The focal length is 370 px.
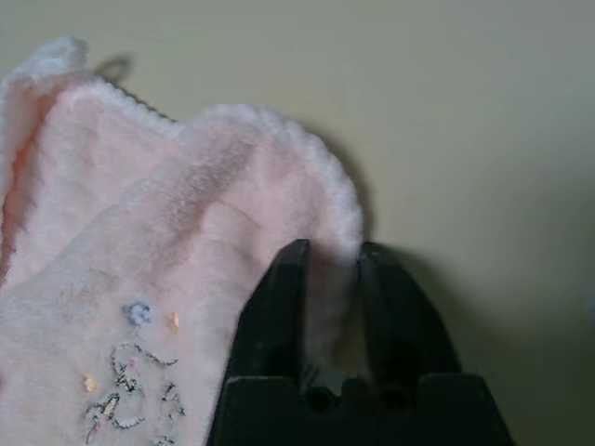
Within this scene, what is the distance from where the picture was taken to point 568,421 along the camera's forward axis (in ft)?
0.308

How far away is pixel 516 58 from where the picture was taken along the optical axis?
11.9 cm

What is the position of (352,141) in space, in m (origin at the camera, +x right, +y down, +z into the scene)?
(0.022, -0.031, 0.134)

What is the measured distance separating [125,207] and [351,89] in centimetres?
10.0

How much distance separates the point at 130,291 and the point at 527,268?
136 millimetres

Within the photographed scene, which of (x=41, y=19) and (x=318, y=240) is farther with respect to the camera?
(x=41, y=19)

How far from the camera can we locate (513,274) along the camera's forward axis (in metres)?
0.103

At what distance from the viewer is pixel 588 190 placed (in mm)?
102

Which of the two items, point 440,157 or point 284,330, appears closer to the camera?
point 284,330

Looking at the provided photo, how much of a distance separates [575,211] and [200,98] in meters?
0.151

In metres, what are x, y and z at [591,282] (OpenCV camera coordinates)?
(0.079, 0.015, 0.096)

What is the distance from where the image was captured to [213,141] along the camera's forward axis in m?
0.135

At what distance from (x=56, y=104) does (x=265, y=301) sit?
0.168m

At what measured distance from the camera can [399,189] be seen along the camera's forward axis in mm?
122

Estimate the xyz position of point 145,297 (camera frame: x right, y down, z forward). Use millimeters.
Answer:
(-57, 28, 140)

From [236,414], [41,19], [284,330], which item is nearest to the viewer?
[236,414]

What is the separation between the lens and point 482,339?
103 millimetres

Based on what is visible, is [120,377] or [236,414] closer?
[236,414]

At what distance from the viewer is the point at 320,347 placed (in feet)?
0.367

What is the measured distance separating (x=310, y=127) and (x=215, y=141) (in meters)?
0.037

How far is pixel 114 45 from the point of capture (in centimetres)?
20.9

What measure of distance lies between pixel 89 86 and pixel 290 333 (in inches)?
6.67

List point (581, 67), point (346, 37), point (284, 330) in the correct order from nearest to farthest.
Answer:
point (284, 330) < point (581, 67) < point (346, 37)
